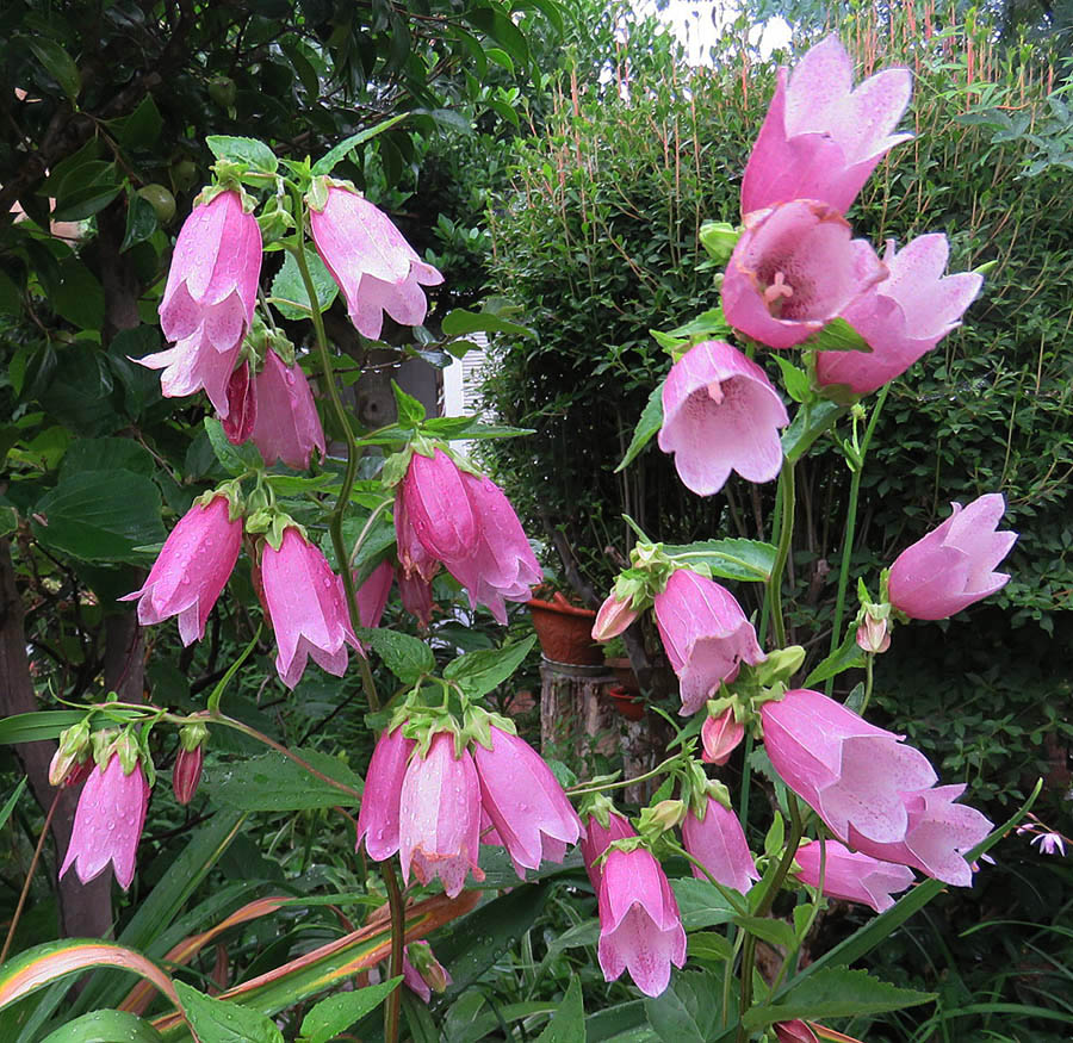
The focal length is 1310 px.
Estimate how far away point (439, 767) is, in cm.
51.2
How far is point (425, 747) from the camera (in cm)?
51.7
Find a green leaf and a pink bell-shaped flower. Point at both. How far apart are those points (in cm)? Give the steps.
Green leaf: pixel (835, 998), depth ≈ 53.0 cm
Pink bell-shaped flower: pixel (824, 131), depth ≈ 45.7 cm
Offset across the image ≈ 32.9 cm
Depth offset = 53.0 − 45.7 = 7.3 cm
Distance = √(offset across the image² + depth offset²) = √(32.9² + 7.3²) = 33.7 cm
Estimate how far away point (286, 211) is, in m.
0.542
